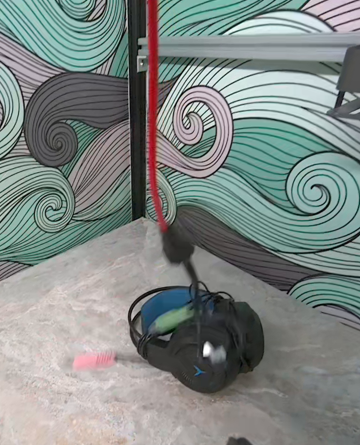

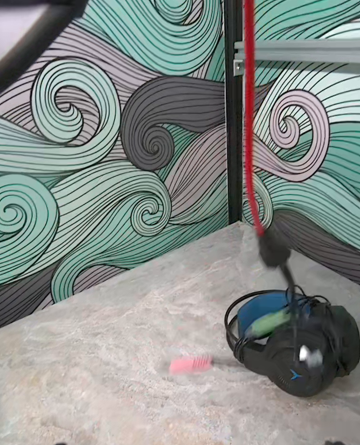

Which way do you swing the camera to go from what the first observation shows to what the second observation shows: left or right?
Left

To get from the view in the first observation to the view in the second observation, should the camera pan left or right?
Left

